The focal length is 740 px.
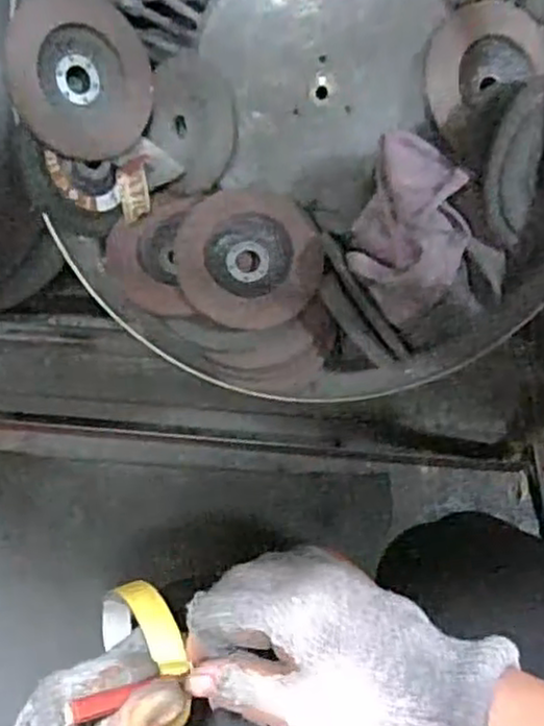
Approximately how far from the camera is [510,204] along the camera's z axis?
47.4cm

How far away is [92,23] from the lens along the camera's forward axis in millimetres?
498

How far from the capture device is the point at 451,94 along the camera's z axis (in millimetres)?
484

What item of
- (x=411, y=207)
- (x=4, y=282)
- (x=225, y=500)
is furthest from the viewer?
(x=225, y=500)

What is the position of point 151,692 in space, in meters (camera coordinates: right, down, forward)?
(-0.056, 0.153, 0.322)

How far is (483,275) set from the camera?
502 mm

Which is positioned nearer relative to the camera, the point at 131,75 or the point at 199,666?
the point at 199,666

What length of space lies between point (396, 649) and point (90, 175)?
1.178 feet

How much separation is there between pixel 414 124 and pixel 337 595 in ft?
0.985

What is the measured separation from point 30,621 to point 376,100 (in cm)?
53.8

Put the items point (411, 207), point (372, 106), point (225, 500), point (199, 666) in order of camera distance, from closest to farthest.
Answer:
point (199, 666), point (411, 207), point (372, 106), point (225, 500)

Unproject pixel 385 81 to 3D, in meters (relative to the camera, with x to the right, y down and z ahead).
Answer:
(0.067, -0.166, 0.493)

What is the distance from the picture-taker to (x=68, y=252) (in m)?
0.508

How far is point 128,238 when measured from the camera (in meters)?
0.516

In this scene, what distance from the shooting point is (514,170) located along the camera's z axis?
466mm

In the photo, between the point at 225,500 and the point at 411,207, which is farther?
the point at 225,500

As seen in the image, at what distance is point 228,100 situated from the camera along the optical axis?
0.495 metres

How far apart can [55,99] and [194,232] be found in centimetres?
11.7

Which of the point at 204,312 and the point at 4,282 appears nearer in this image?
the point at 204,312

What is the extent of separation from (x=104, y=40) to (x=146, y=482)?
39.7 cm

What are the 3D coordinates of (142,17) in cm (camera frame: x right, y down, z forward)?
(-8.8, -22.3, 53.1)

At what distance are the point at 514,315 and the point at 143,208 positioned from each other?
0.848 ft

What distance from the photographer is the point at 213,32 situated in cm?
50.8
